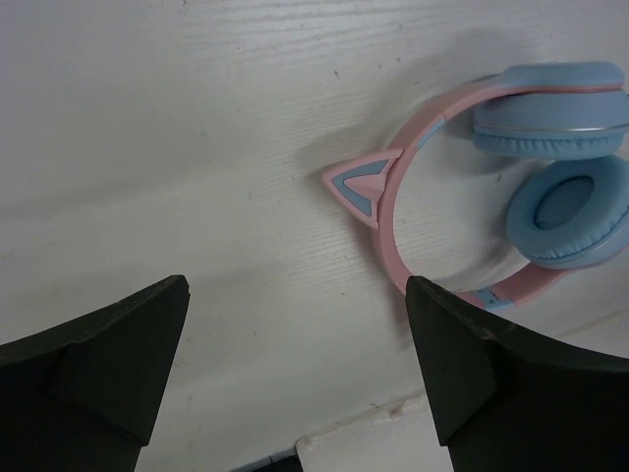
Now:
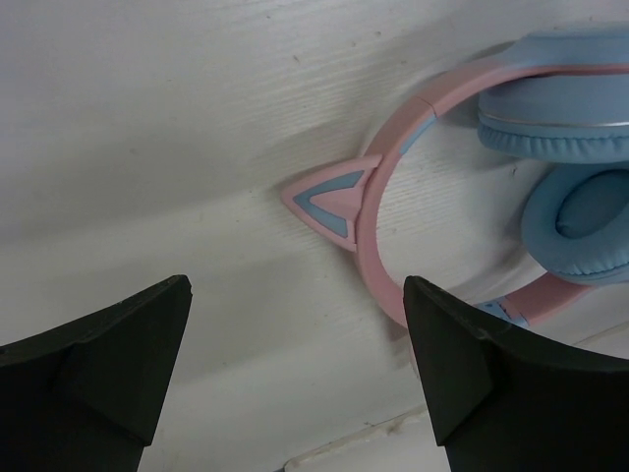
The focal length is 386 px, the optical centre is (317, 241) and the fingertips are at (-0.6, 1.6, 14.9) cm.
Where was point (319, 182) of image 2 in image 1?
[352, 167]
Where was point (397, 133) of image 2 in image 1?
[415, 132]
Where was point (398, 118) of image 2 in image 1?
[414, 122]
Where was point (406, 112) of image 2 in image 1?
[421, 118]
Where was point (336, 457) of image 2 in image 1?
[343, 438]
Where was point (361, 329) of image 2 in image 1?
[372, 309]
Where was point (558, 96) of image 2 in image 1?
[536, 108]
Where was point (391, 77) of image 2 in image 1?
[406, 93]
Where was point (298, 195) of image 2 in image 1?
[335, 177]
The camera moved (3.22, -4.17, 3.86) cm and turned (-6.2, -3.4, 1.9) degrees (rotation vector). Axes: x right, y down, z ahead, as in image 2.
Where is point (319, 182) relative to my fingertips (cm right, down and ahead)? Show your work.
Same point in image 1: (352, 167)
Lens distortion: small
Without the rotation = (352, 167) rotated by (6.2, 3.4, -1.9) degrees = (373, 120)
Disparity in y = 120 - 182 = -62 px
Pixels from centre = 120 - 241 = -121 px
Depth = (focal length * move down - pixels from centre * move ahead) / disparity = (386 * (-4.17) - (-121) * 3.86) / (-62) = (-1609.62 - (-467.06)) / (-62) = -1142.56 / (-62) = 18.4 cm
Right of the camera = (x - centre x) * depth / focal length = (319 - 317) * 18.4 / 386 = 0.1 cm
Down from the camera = (y - centre y) * depth / focal length = (182 - 241) * 18.4 / 386 = -2.8 cm
Offset = (right, down, depth) - fingertips = (0.1, -2.8, 18.4) - (-0.6, 1.6, 14.9) = (0.7, -4.4, 3.5) cm
Between the fingers? no
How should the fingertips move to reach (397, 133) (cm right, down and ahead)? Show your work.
Same point in image 1: (415, 132)
Lens distortion: small
Without the rotation = (415, 132) rotated by (6.2, 3.4, -1.9) degrees = (439, 79)
Disparity in y = 79 - 133 = -54 px
Pixels from centre = 79 - 241 = -162 px
Depth = (focal length * move down - pixels from centre * move ahead) / disparity = (386 * (-4.17) - (-162) * 3.86) / (-54) = (-1609.62 - (-625.32)) / (-54) = -984.3 / (-54) = 18.2 cm
Right of the camera = (x - centre x) * depth / focal length = (397 - 317) * 18.2 / 386 = 3.8 cm
Down from the camera = (y - centre y) * depth / focal length = (133 - 241) * 18.2 / 386 = -5.1 cm
Offset = (right, down, depth) - fingertips = (3.8, -5.1, 18.2) - (-0.6, 1.6, 14.9) = (4.4, -6.7, 3.3) cm
Between the fingers? no
